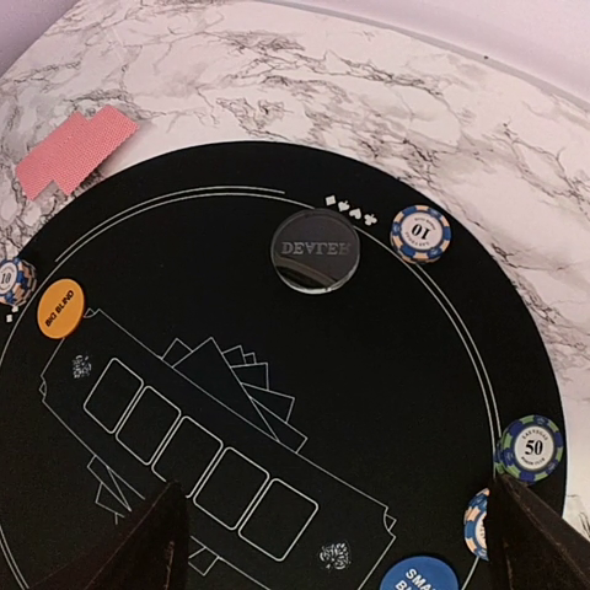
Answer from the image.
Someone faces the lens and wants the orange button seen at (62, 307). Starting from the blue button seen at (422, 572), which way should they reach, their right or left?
Right.

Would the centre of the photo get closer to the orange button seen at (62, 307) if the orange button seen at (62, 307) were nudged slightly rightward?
Yes.

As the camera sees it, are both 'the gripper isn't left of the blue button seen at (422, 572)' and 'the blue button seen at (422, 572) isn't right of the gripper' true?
No.

